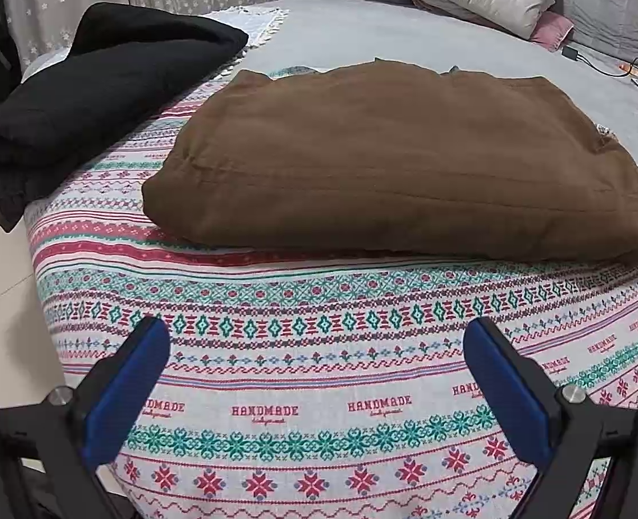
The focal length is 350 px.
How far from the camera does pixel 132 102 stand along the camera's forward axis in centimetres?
41.6

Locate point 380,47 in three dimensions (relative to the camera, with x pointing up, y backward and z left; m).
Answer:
(0.511, -0.739, -0.152)

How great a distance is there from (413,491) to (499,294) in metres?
0.17

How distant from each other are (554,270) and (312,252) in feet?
0.75

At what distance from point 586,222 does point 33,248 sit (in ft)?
1.88

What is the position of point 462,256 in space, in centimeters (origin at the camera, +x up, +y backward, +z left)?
(0.1, -29.0, -12.5)

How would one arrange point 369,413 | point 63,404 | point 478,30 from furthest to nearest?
point 478,30 → point 369,413 → point 63,404

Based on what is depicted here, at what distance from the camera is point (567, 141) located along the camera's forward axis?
364 mm

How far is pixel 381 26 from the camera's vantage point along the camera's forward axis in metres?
0.91

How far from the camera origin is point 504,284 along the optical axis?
0.891 feet

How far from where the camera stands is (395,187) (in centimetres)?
27.5

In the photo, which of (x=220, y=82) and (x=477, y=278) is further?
(x=220, y=82)

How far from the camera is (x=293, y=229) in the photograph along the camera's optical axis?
0.905 ft

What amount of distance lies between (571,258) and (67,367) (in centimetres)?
45.1

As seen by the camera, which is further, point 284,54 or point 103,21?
point 284,54

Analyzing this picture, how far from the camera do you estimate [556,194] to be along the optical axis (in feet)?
0.93

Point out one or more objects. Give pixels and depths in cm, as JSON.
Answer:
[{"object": "folded brown fabric garment", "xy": [403, 165], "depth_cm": 28.6}, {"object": "patterned striped blanket", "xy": [306, 411], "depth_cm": 20.0}]

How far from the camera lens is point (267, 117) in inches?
13.17
